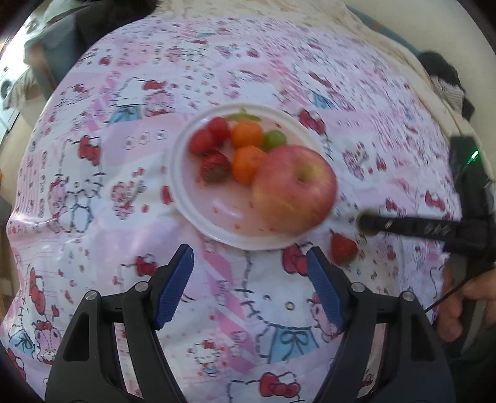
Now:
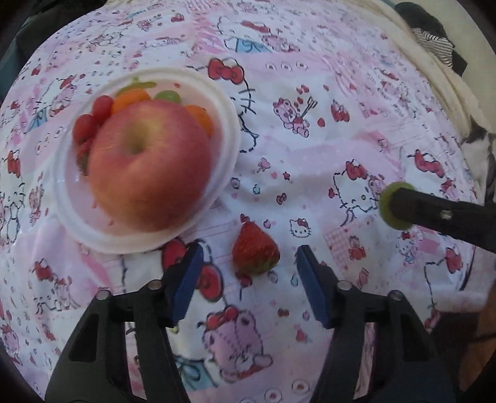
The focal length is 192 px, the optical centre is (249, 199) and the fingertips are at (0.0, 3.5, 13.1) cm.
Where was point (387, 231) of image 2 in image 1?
[407, 245]
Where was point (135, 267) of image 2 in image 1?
[258, 263]
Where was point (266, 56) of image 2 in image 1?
[335, 113]
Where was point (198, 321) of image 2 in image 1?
[307, 298]
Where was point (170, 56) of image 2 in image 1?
[264, 95]
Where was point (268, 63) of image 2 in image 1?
[337, 119]
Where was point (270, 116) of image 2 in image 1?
[341, 163]
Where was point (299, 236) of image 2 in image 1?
[361, 244]
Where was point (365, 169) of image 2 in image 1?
[395, 204]
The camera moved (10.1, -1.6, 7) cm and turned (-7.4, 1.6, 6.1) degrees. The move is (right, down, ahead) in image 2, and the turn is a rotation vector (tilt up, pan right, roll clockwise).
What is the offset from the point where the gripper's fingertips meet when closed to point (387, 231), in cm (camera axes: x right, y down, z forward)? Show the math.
Match in image 1: (407, 245)
Lens distortion: too large to triangulate
Estimated depth ≈ 14.7 cm
Right of the camera ≈ 13.4 cm
Down from the camera ≈ 3.1 cm
Offset = (right, down, depth) − fingertips = (13.4, 3.1, 14.7) − (0.0, 3.5, 13.1) = (13.4, -0.4, 1.6) cm
Would the fingertips close on that exact spot? no
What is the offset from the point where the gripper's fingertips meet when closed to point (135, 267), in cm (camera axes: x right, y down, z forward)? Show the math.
Match in image 1: (258, 263)
Lens distortion: too large to triangulate
Estimated depth ≈ 12.5 cm
Right of the camera ≈ -9.0 cm
Down from the camera ≈ 5.4 cm
Offset = (right, down, depth) − fingertips = (-9.0, 5.4, 12.5) − (0.0, 3.5, 13.1) = (-9.0, 1.9, -0.6) cm
Would the fingertips close on that exact spot? no
